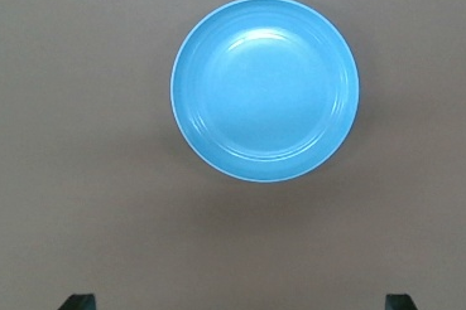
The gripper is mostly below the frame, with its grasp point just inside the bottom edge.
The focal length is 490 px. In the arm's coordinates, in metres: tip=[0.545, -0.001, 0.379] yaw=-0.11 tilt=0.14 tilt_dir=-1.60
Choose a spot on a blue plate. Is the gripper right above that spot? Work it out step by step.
Blue plate: at (264, 80)
Spot straight below the gripper: (259, 99)
Gap right in the picture ≈ 0.007 m
Gap up in the picture ≈ 0.021 m
Picture right, in the arm's axes = (cos(yaw), sin(yaw)) = (cos(-0.11), sin(-0.11)) = (0.994, -0.110)
Picture up, in the arm's axes = (-sin(yaw), cos(yaw)) = (0.110, 0.994)
Move = gap right × picture right + gap up × picture up = 0.007 × (0.994, -0.110) + 0.021 × (0.110, 0.994) = (0.009, 0.020) m
New position = tip + move = (0.545, -0.001) + (0.009, 0.020) = (0.554, 0.019) m
Distance to move = √(0.009² + 0.020²) = 0.022 m
Lined up (within 0.02 m)? 0.022 ≥ 0.02, so no
